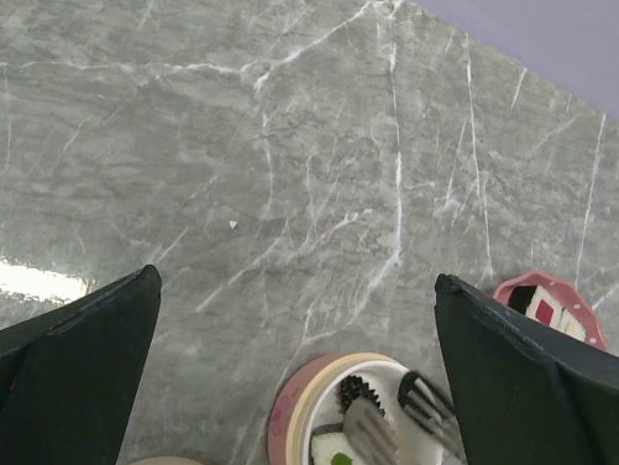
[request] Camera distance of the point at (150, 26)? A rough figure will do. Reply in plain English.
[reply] 35 cm.
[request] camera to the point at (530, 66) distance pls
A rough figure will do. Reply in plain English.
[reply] It's 55 cm away.
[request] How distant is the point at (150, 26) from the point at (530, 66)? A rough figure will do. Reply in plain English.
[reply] roughly 43 cm
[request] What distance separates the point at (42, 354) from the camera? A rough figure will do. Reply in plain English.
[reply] Its depth is about 9 cm.
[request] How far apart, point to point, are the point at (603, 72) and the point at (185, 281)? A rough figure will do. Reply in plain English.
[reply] My estimate is 53 cm.
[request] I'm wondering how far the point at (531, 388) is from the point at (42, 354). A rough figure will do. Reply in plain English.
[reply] About 9 cm.
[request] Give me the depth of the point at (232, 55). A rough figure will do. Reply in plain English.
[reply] Close to 38 cm.
